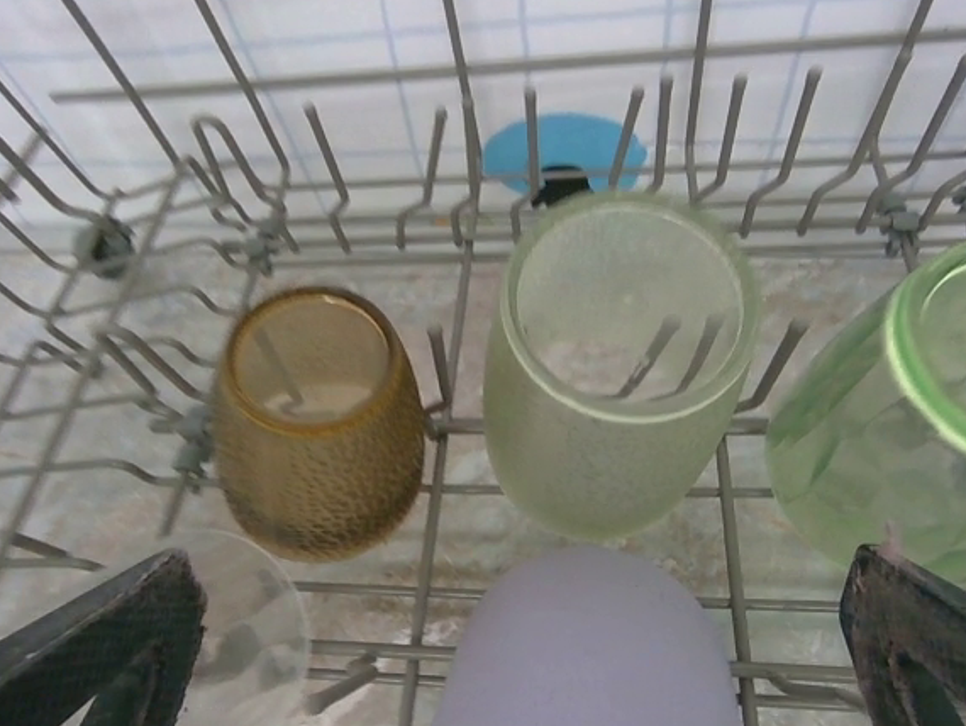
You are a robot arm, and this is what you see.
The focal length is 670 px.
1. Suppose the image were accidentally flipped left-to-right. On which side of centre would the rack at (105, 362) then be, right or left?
right
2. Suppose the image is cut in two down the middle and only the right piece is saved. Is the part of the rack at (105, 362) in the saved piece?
no
